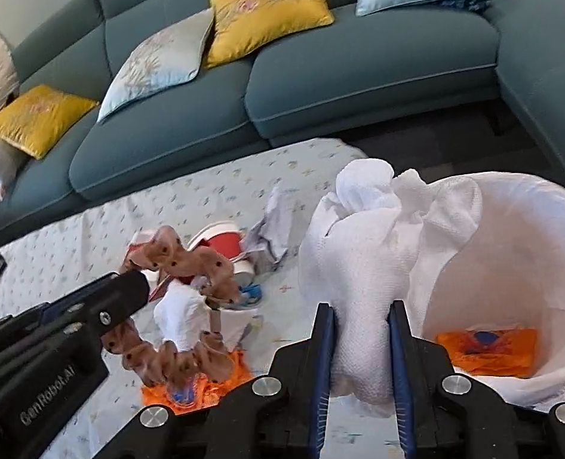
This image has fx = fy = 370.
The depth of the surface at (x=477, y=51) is 768 mm.
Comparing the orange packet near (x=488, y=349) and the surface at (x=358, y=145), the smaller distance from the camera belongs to the orange packet near (x=488, y=349).
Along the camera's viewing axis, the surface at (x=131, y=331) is 157 mm out.
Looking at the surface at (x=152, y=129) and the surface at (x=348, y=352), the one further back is the surface at (x=152, y=129).
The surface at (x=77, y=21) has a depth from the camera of 1357 mm.
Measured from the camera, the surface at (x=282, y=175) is 541 mm away.
